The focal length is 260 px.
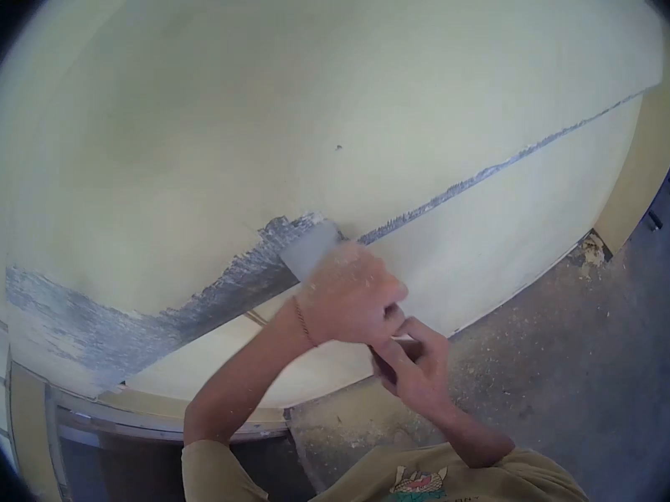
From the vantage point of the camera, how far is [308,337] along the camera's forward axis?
224 millimetres

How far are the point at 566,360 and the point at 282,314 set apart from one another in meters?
1.55

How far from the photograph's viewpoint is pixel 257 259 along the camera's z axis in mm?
262

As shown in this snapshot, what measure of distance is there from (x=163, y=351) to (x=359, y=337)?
0.36 meters

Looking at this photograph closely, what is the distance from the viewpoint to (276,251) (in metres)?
0.26

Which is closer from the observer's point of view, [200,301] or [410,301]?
[200,301]

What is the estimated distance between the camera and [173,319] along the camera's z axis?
293 millimetres

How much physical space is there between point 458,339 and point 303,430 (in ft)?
3.71

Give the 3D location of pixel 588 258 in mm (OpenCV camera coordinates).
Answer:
(1621, 41, 1050)

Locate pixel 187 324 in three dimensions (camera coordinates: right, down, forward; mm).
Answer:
(-210, 102, 311)

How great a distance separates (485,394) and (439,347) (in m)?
1.27

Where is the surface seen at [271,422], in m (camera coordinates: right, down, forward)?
(-0.415, 1.072, 1.324)

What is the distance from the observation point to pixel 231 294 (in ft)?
0.95

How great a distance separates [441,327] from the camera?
112.2 centimetres

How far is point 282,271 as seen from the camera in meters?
0.29

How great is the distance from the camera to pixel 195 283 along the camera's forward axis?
26.2 centimetres

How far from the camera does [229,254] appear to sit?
0.25 metres

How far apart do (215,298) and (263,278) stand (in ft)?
0.23

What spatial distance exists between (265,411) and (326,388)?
0.38 meters
